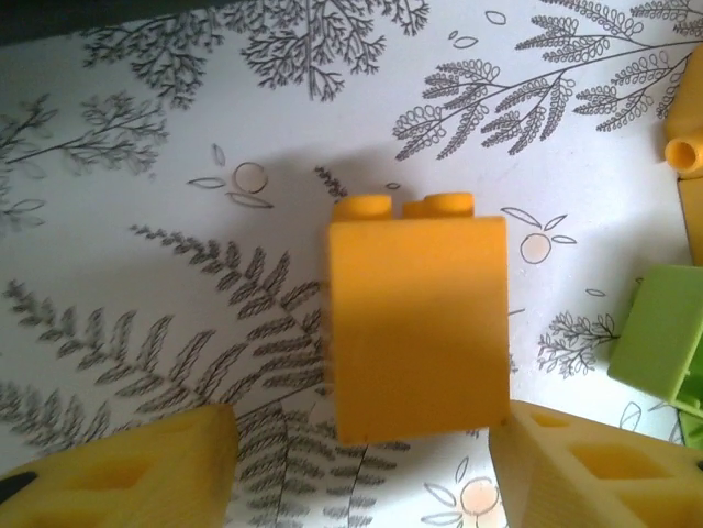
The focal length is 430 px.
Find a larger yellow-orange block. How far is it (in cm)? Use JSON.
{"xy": [419, 363], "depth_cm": 7.5}
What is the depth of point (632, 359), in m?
0.105
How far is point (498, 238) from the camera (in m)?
0.075
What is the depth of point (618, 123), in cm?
11.2
